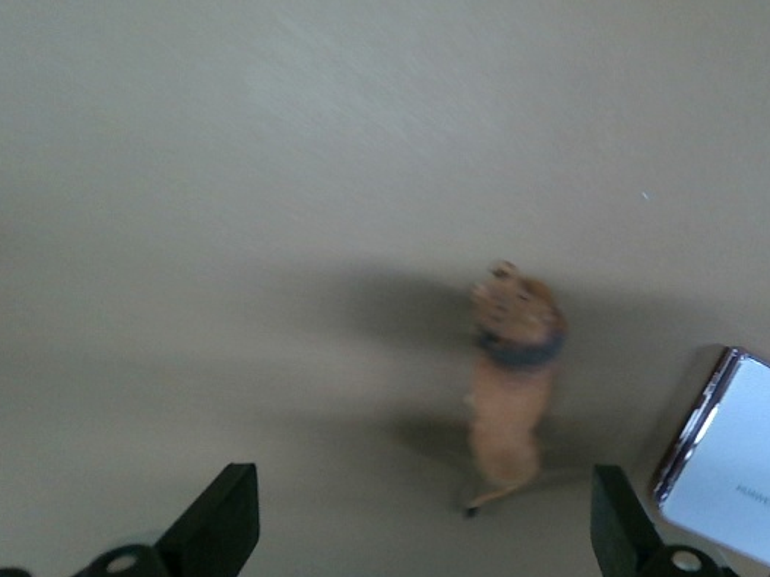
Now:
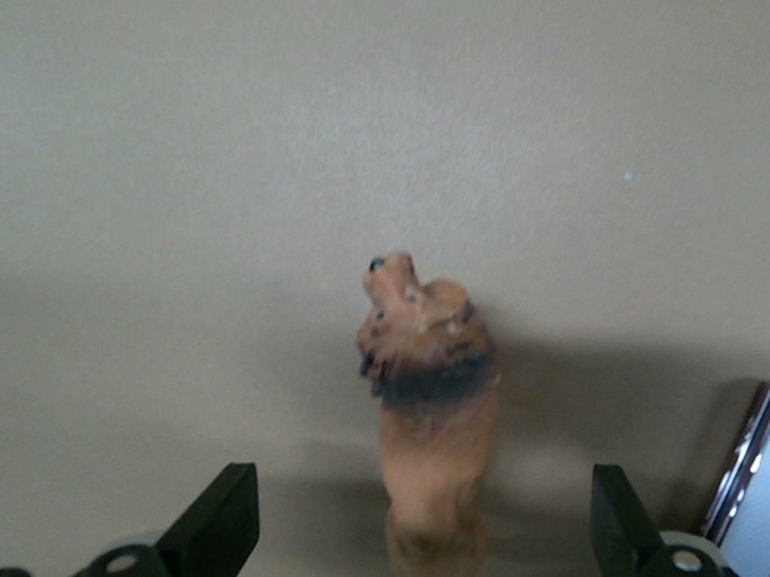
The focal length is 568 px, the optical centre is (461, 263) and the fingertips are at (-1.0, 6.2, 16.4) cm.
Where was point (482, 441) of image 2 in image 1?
[549, 388]
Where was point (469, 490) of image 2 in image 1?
[536, 421]
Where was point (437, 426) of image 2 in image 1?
[525, 379]
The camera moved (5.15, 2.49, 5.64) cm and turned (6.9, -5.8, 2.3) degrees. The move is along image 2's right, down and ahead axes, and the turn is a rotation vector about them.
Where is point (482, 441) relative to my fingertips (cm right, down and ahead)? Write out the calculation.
In image 1: (549, 388)
Lens distortion: small
With the camera's turn undone = (549, 388) rotated by (-6.9, 5.8, -2.3) degrees = (620, 461)
Disparity in x = 620 - 482 = 138 px
Pixels from centre = 620 - 461 = 159 px
Depth = (focal length * move right - pixels from centre * move ahead) / disparity = (568 * 5.15 - 159 * 5.64) / 138 = (2925.2 - 896.76) / 138 = 2028.44 / 138 = 14.7 cm
Right of the camera = (x - centre x) * depth / focal length = (482 - 461) * 14.7 / 568 = 0.5 cm
Down from the camera = (y - centre y) * depth / focal length = (441 - 263) * 14.7 / 568 = 4.6 cm
Offset = (right, down, depth) - fingertips = (0.5, 4.6, 14.7) - (-1.0, 6.2, 16.4) = (1.5, -1.6, -1.7) cm
Between the fingers? maybe
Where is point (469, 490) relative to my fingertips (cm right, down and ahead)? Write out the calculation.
In image 1: (536, 421)
Lens distortion: small
With the camera's turn undone = (536, 421) rotated by (-6.9, 5.8, -2.3) degrees = (608, 497)
Disparity in x = 608 - 469 = 139 px
Pixels from centre = 608 - 461 = 147 px
Depth = (focal length * move right - pixels from centre * move ahead) / disparity = (568 * 5.15 - 147 * 5.64) / 139 = (2925.2 - 829.08) / 139 = 2096.12 / 139 = 15.1 cm
Right of the camera = (x - centre x) * depth / focal length = (469 - 461) * 15.1 / 568 = 0.2 cm
Down from the camera = (y - centre y) * depth / focal length = (490 - 263) * 15.1 / 568 = 6.0 cm
Offset = (right, down, depth) - fingertips = (0.2, 6.0, 15.1) - (-1.0, 6.2, 16.4) = (1.2, -0.2, -1.3) cm
Between the fingers? yes
